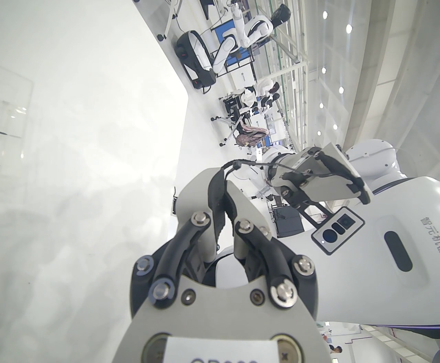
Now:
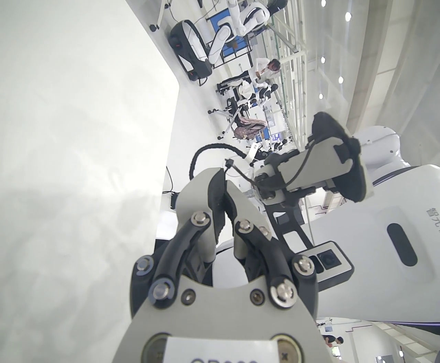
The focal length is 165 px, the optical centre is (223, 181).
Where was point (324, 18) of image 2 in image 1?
[325, 30]
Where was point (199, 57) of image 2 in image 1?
[203, 67]
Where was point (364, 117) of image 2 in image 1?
[364, 126]
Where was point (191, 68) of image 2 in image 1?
[195, 76]
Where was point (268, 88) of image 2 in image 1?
[270, 97]
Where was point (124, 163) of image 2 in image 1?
[141, 170]
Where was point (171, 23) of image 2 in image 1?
[177, 34]
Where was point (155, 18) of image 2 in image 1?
[163, 28]
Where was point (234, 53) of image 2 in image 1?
[237, 63]
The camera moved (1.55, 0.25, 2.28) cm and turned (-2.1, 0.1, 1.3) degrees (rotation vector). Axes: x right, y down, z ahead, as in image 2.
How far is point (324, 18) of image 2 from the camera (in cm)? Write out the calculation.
Same point in image 1: (325, 30)
Lens distortion: too large to triangulate
Estimated depth ≈ 370.2 cm
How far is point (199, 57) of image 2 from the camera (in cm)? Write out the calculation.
Same point in image 1: (203, 67)
Lens distortion: small
Without the rotation = (203, 67) rotated by (2.1, -0.1, -1.3) degrees = (199, 58)
Shift in y = 58 − 57 = 1 px, too small to triangulate
Estimated depth ≈ 208.9 cm
